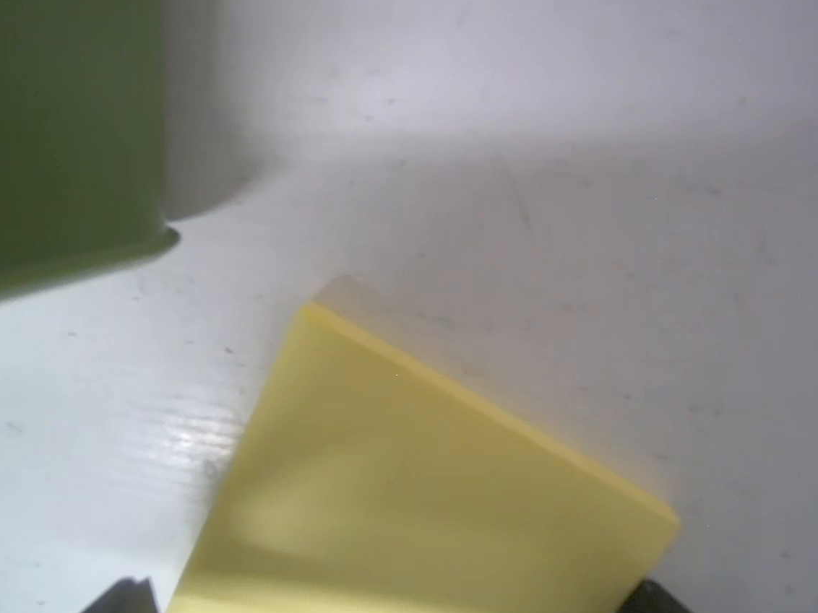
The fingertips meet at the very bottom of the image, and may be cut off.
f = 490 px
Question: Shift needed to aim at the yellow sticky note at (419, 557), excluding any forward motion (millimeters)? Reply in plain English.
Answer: Getting the TCP in line with the yellow sticky note at (419, 557) takes 9 millimetres right and 8 millimetres up.

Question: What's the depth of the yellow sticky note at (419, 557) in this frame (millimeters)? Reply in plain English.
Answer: From the lens, the yellow sticky note at (419, 557) is about 96 millimetres away.

